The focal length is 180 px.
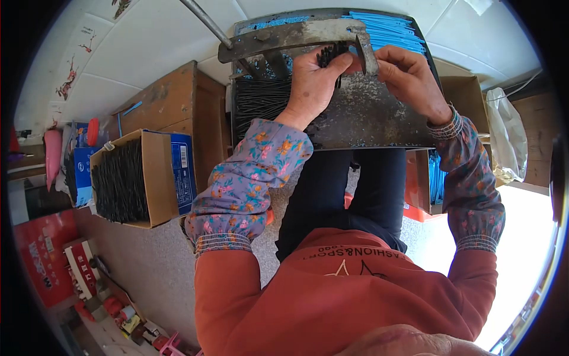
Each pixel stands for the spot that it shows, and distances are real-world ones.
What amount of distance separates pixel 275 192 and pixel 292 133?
31.85 inches

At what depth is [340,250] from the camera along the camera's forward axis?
0.245 meters

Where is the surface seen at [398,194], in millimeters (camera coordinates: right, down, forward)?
(288, 38, 404)

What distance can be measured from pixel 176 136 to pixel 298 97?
305 millimetres

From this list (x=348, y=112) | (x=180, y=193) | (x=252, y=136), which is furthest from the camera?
(x=180, y=193)

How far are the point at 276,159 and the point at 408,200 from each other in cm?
55.3

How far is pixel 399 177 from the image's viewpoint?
1.293ft

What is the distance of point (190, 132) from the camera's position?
0.404 m

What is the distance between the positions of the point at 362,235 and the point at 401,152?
221mm

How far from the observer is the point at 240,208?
25.7 cm

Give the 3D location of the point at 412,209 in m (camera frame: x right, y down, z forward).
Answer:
(0.549, 0.131, 0.648)

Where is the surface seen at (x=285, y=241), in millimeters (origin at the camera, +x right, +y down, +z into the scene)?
(-2, 162, 454)

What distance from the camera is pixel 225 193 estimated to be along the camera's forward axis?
0.245m

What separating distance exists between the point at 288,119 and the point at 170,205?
0.290m

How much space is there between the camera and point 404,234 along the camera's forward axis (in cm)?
89.7

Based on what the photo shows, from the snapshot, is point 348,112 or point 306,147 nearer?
point 306,147

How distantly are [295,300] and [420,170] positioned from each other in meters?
0.504

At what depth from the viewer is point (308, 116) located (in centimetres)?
22.2

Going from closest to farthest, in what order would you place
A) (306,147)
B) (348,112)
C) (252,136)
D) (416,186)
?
(252,136), (306,147), (348,112), (416,186)

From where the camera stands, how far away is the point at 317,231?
40.0 cm

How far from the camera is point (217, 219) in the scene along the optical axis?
0.736 feet

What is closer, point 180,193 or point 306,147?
point 306,147
